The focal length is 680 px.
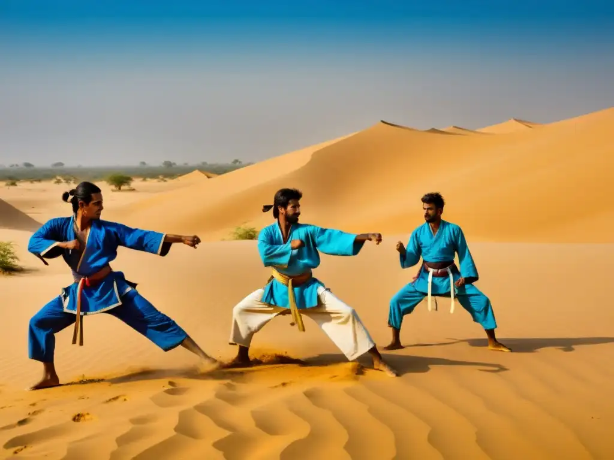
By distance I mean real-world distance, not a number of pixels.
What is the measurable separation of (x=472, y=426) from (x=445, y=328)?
3758 millimetres

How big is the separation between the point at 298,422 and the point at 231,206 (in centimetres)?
3130

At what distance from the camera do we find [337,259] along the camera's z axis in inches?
520

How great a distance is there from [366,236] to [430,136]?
125 ft

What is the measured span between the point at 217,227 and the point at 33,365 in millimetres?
26596

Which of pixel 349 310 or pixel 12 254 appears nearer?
pixel 349 310

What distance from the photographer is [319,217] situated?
32.2m

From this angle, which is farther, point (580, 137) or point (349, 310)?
point (580, 137)

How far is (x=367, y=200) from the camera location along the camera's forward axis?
34.2 m

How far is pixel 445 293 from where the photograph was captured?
6.57 m

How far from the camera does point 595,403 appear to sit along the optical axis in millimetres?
4645

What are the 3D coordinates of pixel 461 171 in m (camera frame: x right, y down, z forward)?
(7.74, -2.96, 33.91)

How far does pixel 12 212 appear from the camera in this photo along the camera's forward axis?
2611 centimetres

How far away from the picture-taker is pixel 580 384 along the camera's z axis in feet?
16.7

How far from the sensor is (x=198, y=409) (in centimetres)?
444

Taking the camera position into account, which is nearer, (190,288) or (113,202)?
(190,288)

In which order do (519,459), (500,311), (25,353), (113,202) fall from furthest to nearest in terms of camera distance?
(113,202)
(500,311)
(25,353)
(519,459)

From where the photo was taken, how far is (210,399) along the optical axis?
4672mm

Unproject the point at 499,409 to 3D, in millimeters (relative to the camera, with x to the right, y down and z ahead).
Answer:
(1284, 1200, 4520)

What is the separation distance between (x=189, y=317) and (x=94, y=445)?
4718 millimetres

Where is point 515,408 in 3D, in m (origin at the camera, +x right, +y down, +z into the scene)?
(1.40, 1.20, 4.54)

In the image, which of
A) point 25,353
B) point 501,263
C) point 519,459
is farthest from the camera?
point 501,263

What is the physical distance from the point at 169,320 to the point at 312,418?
1.80 metres
